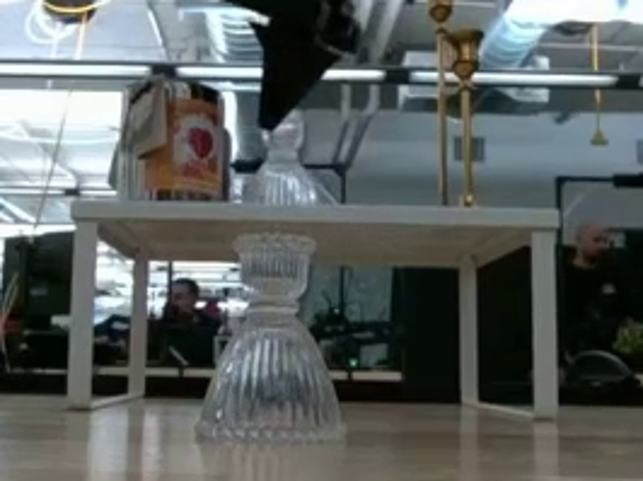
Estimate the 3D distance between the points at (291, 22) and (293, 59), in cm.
8.3
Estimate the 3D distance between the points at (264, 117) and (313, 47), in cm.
7.0
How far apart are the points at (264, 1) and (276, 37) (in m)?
0.060
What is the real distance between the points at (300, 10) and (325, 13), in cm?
2.4
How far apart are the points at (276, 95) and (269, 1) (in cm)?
9.9
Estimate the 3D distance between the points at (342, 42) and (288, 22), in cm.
18.1
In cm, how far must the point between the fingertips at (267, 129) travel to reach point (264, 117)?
1.1
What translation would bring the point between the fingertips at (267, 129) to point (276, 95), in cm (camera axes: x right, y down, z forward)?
0.7, -2.1, -1.9
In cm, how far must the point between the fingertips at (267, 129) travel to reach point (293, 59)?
5.7
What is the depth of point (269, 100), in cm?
58.3
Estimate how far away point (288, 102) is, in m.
0.579
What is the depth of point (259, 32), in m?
0.549
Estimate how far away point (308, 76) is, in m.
0.563
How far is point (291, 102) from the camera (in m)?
0.578
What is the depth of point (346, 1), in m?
0.553
